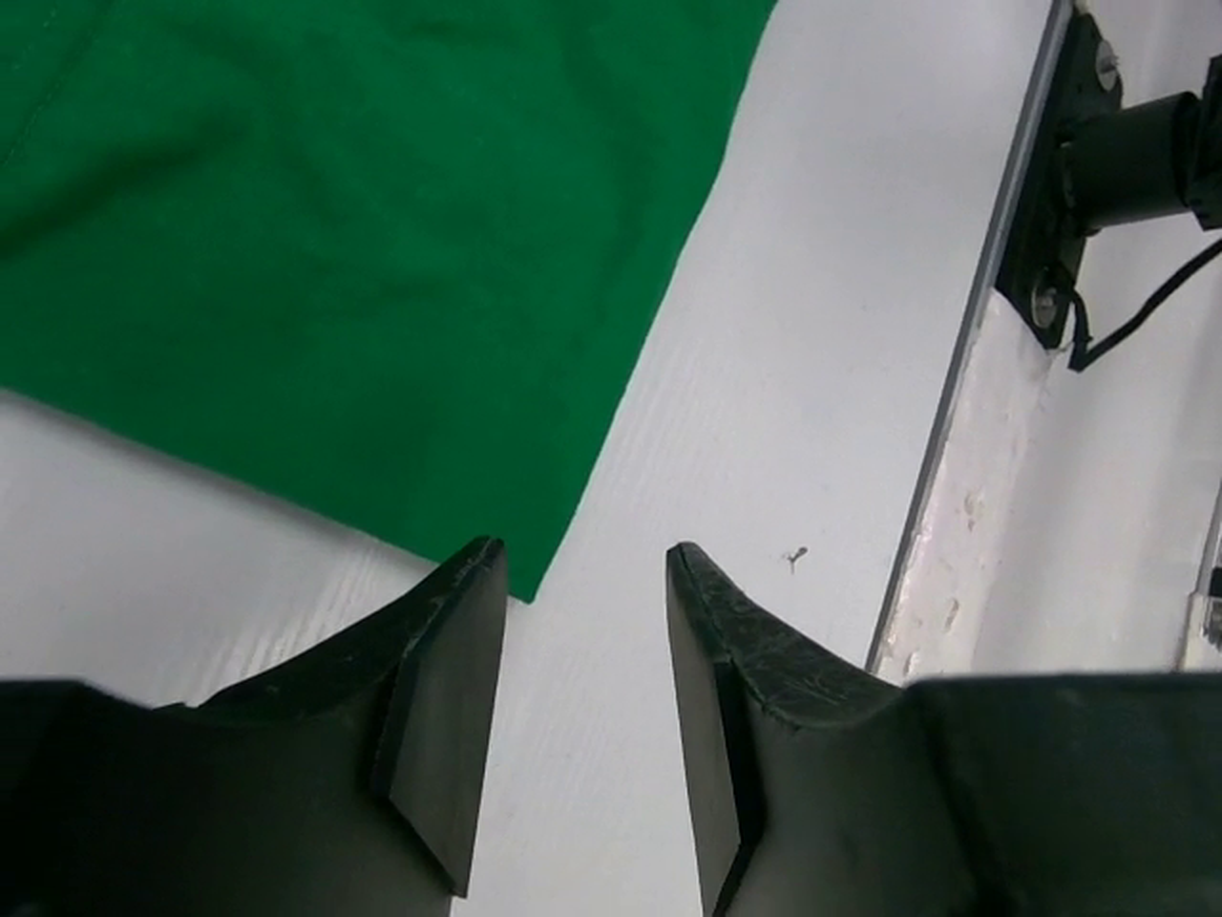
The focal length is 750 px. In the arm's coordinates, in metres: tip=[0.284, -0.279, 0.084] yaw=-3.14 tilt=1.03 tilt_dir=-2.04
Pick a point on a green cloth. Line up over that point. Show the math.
Green cloth: pixel (340, 253)
Where the gripper would land: (444, 524)
Gap right in the image ≈ -0.029 m
Gap up in the image ≈ 0.068 m
Image right, in the arm's axes = (cos(yaw), sin(yaw)) = (cos(-3.14), sin(-3.14)) = (-1.000, -0.002)
Image up, in the arm's axes = (-sin(yaw), cos(yaw)) = (0.002, -1.000)
Move = gap right × image right + gap up × image up = -0.029 × (-1.000, -0.002) + 0.068 × (0.002, -1.000) = (0.029, -0.068) m
Goal = tip + move = (0.284, -0.279) + (0.029, -0.068) = (0.313, -0.347) m
Length of the move = √(0.029² + (-0.068)²) = 0.074 m
Lined up already (within 0.02 m)? 0.074 ≥ 0.02, so no
